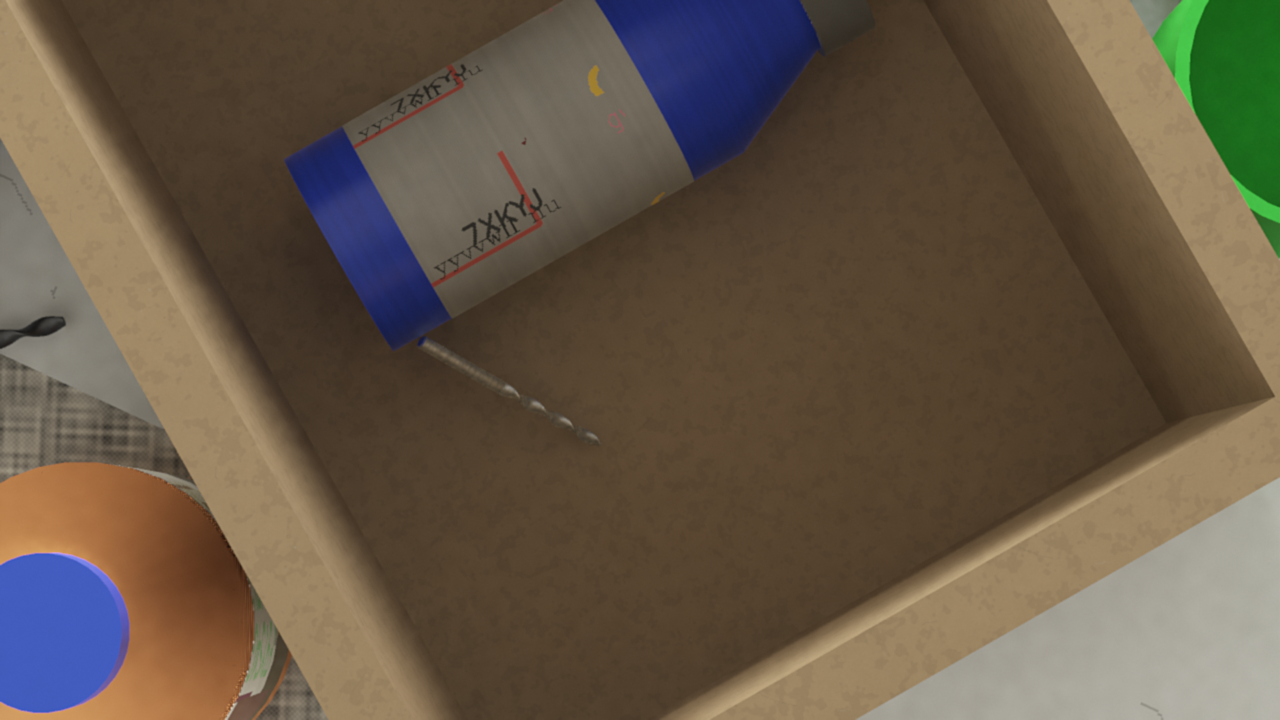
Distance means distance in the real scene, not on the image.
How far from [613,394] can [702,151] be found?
6.8cm

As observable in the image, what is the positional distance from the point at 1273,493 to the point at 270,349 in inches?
9.17

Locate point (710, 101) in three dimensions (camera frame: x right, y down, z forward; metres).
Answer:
(0.015, -0.057, 0.925)

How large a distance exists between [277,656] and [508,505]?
7.1 cm

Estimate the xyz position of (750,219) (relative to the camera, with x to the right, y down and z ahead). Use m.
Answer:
(0.025, -0.032, 0.970)

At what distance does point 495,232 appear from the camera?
925mm

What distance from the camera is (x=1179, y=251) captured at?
81.6 cm

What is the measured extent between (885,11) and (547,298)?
10.2cm

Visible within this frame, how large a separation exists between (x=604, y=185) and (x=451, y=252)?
0.121 ft

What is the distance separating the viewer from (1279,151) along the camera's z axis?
96.9cm

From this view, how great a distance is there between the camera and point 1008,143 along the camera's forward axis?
966 millimetres

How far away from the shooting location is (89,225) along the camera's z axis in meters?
0.802

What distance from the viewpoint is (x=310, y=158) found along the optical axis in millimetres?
932

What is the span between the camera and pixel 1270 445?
80.0 cm

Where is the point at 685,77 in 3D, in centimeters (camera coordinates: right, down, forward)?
(1.0, -6.2, 92.2)

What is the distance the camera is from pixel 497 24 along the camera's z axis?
972 mm

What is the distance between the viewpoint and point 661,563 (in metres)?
0.966

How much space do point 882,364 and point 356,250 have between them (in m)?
0.129
